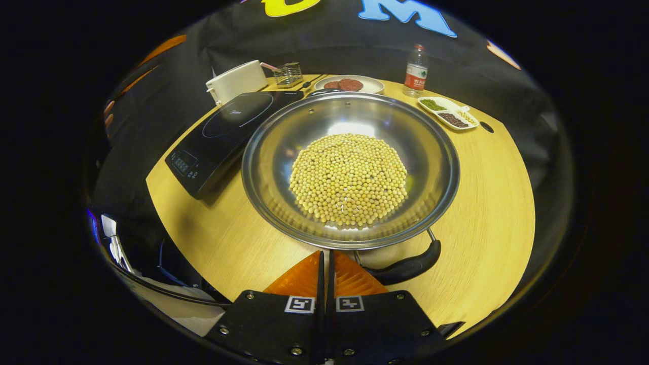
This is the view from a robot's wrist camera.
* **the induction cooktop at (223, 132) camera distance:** 27.9 centimetres
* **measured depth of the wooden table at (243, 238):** 20.6 centimetres
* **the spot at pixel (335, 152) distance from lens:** 24.8 centimetres
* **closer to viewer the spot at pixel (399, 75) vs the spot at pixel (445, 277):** The spot at pixel (445, 277)
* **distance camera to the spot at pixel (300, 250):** 19.2 centimetres
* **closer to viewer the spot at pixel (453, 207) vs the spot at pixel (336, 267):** The spot at pixel (336, 267)
